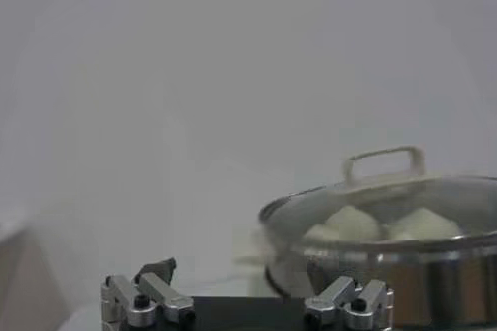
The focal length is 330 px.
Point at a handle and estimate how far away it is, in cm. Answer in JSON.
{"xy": [417, 156], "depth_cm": 72.9}
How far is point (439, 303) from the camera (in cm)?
27.0
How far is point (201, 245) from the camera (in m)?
0.74
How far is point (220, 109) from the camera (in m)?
0.70
